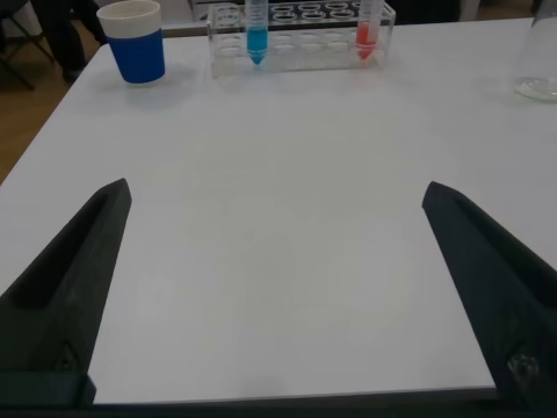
From the camera, how far is the spot at (170,27)? Reply in plain English.
=> The camera is 76.3 inches from the spot at (170,27).
Checking: how far is the spot at (255,41) from my camera right now? Reply in plain English.
=> 19.2 inches.
camera to the spot at (120,396) distance pls
Reply in plain English.
=> Depth: 8.2 inches.
The spot at (338,117) — depth? Reply in plain English.
=> Depth: 16.9 inches.
